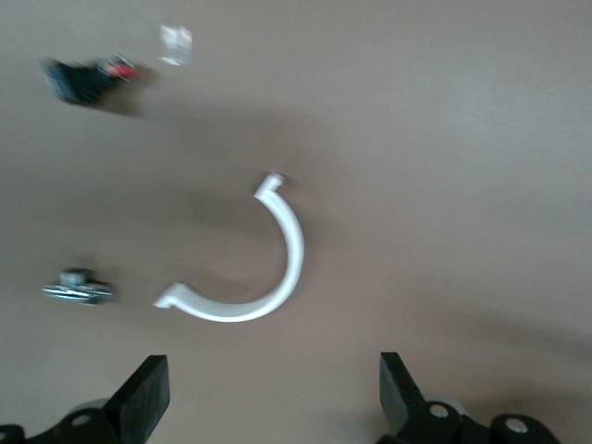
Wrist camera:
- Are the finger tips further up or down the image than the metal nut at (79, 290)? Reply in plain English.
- The finger tips are further down in the image.
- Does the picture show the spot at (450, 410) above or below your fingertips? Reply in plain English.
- The spot at (450, 410) appears below the fingertips in the picture.
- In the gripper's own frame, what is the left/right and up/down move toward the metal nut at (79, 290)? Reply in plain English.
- Move 238 millimeters to the left and 32 millimeters down.
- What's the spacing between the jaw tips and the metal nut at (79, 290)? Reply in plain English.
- Distance is 335 millimeters.
